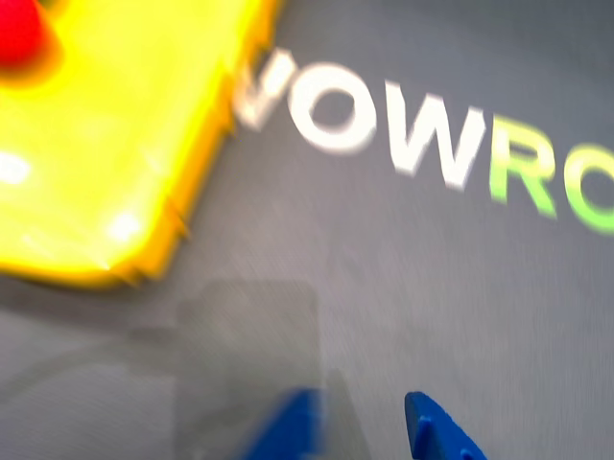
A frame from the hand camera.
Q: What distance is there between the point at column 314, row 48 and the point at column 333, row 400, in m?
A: It comes to 0.150 metres.
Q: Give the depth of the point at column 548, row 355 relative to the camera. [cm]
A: Somewhere near 13.5 centimetres.
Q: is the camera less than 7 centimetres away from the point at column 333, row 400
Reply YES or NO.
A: NO
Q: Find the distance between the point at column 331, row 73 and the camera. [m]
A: 0.151 metres.
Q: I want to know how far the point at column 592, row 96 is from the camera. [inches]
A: That's 6.6 inches.
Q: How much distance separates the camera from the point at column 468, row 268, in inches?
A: The depth is 5.5 inches.
